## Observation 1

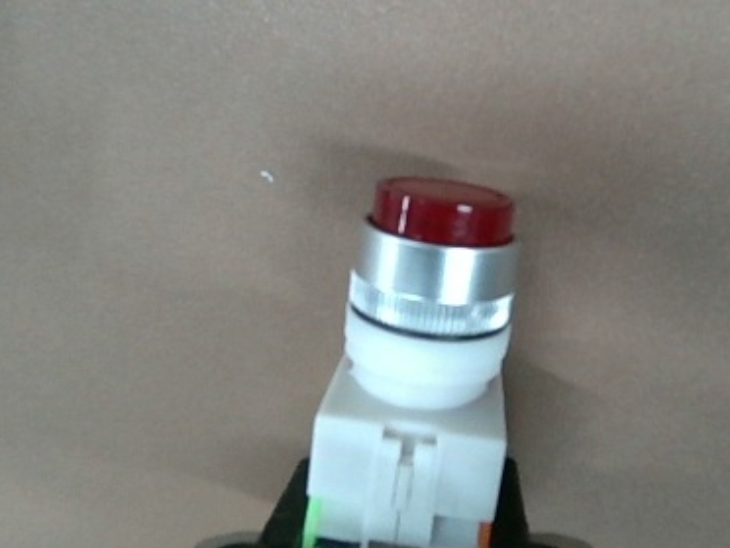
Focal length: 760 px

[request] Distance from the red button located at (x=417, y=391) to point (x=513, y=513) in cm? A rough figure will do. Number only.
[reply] 3
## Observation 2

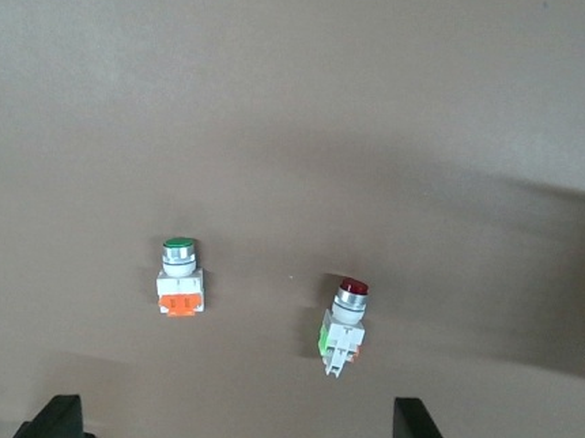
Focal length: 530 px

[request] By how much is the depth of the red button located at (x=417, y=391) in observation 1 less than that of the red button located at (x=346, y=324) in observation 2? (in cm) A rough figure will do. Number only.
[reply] 34
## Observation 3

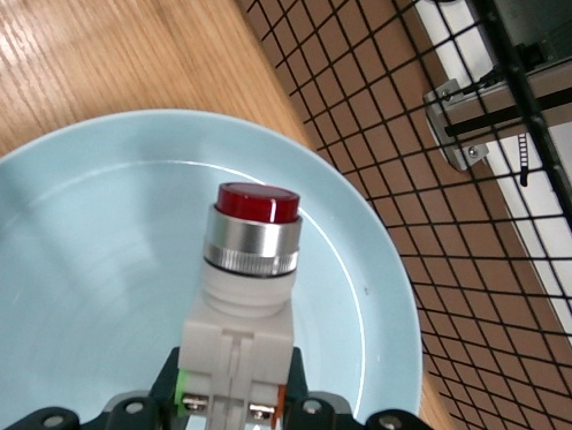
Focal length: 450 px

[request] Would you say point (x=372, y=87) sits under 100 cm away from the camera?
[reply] Yep.
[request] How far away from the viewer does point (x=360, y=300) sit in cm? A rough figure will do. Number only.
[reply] 19
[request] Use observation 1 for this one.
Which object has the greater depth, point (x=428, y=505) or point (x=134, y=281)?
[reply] point (x=134, y=281)
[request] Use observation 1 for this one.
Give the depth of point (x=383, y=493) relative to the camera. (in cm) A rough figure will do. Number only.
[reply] 12
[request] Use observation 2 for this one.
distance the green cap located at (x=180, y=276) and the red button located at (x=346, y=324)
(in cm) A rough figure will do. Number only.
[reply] 15
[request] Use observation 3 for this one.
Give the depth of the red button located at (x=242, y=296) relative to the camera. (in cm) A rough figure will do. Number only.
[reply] 12
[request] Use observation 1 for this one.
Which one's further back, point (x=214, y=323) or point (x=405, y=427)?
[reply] point (x=214, y=323)
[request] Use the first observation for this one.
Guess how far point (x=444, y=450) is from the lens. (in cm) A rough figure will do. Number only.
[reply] 12
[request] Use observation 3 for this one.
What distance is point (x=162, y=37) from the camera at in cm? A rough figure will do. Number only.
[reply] 17
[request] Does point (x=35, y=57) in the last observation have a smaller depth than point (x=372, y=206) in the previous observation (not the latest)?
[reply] Yep.
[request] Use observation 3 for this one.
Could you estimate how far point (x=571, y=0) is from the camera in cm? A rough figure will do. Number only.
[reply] 44
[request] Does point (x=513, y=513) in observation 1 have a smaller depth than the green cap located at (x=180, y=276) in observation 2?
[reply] Yep.
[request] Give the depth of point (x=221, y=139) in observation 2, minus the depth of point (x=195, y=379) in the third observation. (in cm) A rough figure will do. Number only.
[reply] 33
